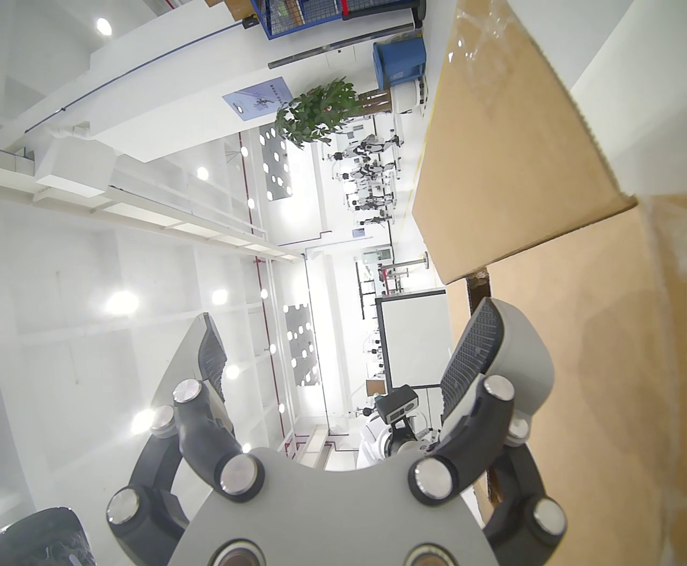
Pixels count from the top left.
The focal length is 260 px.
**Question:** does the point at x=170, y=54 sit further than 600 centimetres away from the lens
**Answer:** No

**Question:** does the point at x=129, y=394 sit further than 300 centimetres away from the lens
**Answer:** Yes

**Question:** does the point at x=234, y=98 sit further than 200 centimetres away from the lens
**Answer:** Yes

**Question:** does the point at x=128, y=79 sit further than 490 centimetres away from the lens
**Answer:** No

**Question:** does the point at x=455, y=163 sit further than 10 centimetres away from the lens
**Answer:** Yes

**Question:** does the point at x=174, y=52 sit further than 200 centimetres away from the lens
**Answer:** Yes

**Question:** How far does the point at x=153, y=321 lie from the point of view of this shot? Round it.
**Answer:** About 435 centimetres

